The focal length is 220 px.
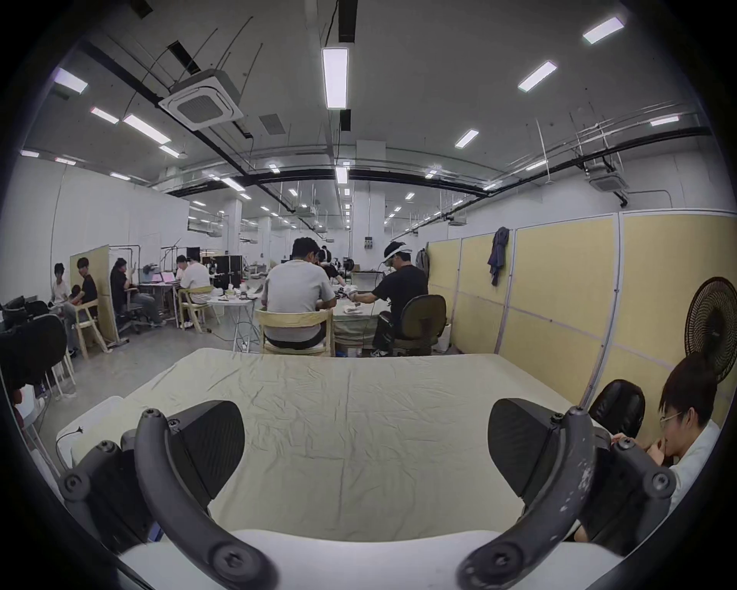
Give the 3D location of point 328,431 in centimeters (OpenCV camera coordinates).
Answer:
(-13.5, 45.7, 64.1)

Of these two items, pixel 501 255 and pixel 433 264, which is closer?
pixel 501 255

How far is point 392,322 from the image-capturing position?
1892 millimetres

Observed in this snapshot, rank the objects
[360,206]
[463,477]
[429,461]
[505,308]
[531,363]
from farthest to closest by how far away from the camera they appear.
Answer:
[360,206]
[505,308]
[531,363]
[429,461]
[463,477]

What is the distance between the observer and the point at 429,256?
364.4 cm

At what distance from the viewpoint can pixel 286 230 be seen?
718.8 centimetres

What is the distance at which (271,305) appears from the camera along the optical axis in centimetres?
137.5

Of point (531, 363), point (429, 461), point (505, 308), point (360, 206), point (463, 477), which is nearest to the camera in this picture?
point (463, 477)

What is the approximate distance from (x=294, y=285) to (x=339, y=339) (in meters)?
1.00

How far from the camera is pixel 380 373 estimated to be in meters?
1.07

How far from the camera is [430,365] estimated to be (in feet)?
3.81

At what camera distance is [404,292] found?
6.097ft

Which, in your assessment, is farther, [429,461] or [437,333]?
[437,333]

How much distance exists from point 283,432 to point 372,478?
33.0cm

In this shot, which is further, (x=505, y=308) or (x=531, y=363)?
(x=505, y=308)

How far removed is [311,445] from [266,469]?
0.17 meters

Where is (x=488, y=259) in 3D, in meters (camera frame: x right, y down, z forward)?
(1.206, -0.366, 1.979)

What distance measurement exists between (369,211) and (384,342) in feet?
18.33

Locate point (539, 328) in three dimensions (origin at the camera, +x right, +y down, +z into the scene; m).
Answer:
(1.234, 0.234, 1.254)

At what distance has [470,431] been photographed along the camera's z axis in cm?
62.0

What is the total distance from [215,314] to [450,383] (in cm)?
367.9

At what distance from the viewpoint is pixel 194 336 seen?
2.52 meters

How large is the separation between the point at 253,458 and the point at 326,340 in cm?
111.0
